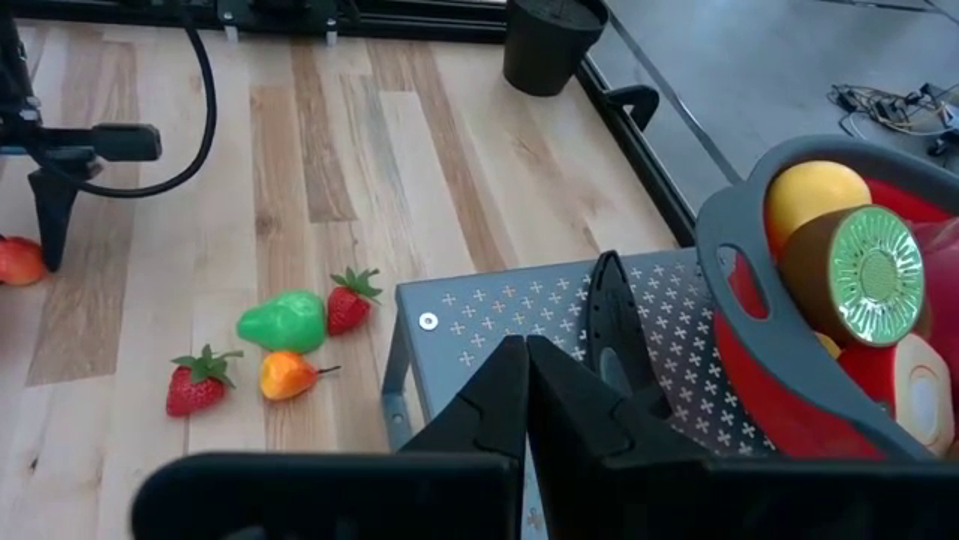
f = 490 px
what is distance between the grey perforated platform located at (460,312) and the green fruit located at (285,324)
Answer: Approximately 16.2 centimeters
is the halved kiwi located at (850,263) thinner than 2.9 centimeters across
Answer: No
